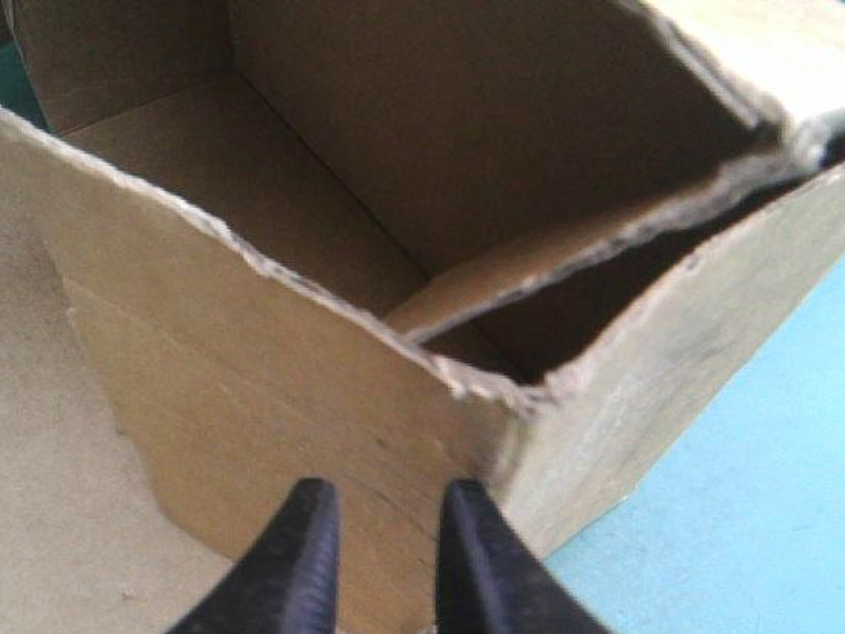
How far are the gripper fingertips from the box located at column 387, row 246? approximately 21.6 centimetres
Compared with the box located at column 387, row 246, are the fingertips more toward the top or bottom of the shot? bottom
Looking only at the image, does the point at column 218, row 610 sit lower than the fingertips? yes
